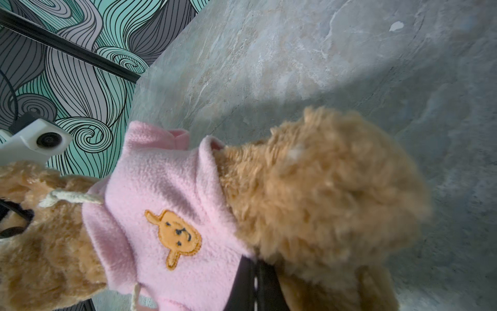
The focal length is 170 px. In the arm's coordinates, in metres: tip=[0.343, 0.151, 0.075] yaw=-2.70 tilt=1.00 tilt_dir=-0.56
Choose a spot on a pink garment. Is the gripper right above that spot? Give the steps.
Pink garment: at (163, 177)
Spot straight below the gripper: (253, 253)
Offset right in the picture: about -0.048 m
Offset up in the picture: about 0.039 m
Picture right, in the arm's axes = (cos(yaw), sin(yaw)) = (cos(-2.70), sin(-2.70)) = (-0.904, -0.427)
Picture up, in the arm's axes = (-sin(yaw), cos(yaw)) = (0.427, -0.904)
Move = offset right * picture right + offset up * picture up = -0.048 * (-0.904, -0.427) + 0.039 * (0.427, -0.904) = (0.060, -0.015) m
New position = tip + move = (0.343, 0.151) + (0.060, -0.015) = (0.403, 0.136) m
Length of the move = sqrt(0.060^2 + (-0.015)^2) = 0.062 m
Lined up (within 0.02 m)? 0.062 >= 0.02, so no
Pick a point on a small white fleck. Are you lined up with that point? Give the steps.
Small white fleck: at (397, 25)
Spot straight below the gripper: (253, 253)
Offset right in the picture: about 0.091 m
Offset up in the picture: about 0.148 m
Picture right, in the arm's axes = (cos(yaw), sin(yaw)) = (cos(-2.70), sin(-2.70)) = (-0.904, -0.427)
Picture up, in the arm's axes = (-sin(yaw), cos(yaw)) = (0.427, -0.904)
Move = offset right * picture right + offset up * picture up = 0.091 * (-0.904, -0.427) + 0.148 * (0.427, -0.904) = (-0.019, -0.173) m
New position = tip + move = (0.343, 0.151) + (-0.019, -0.173) = (0.324, -0.022) m
Length of the move = sqrt((-0.019)^2 + (-0.173)^2) = 0.174 m
Lined up (within 0.02 m)? 0.174 >= 0.02, so no
